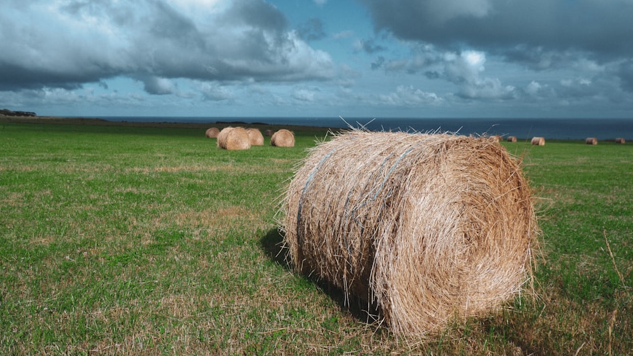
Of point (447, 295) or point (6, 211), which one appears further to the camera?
point (6, 211)

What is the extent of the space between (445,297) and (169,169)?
15.8 metres

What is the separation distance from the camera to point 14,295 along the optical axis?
5663 millimetres

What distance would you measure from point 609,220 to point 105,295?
11384 millimetres

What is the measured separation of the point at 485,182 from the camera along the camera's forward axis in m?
5.57

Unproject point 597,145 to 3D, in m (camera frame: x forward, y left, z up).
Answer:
(52.46, -34.64, 3.99)

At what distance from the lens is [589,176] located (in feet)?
65.9

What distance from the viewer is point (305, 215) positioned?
6130 mm

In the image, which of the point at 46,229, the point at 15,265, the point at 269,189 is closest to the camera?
the point at 15,265

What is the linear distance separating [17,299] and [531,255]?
712cm

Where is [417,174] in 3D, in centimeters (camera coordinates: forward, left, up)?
(495, -118, 4)

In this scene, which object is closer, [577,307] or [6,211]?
[577,307]

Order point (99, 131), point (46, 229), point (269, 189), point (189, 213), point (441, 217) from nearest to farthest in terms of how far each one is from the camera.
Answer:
point (441, 217) → point (46, 229) → point (189, 213) → point (269, 189) → point (99, 131)

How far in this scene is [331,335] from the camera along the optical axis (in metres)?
4.96

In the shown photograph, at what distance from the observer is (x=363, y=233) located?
507 cm

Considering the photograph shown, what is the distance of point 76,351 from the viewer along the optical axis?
14.7 feet

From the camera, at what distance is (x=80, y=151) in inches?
1020

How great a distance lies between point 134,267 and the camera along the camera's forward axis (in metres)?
6.79

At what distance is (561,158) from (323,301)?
31.4 m

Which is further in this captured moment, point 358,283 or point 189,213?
point 189,213

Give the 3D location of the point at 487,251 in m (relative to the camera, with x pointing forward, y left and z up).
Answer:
(5.66, -2.27, -0.98)

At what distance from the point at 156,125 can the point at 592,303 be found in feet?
262

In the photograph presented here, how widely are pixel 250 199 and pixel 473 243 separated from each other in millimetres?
7853
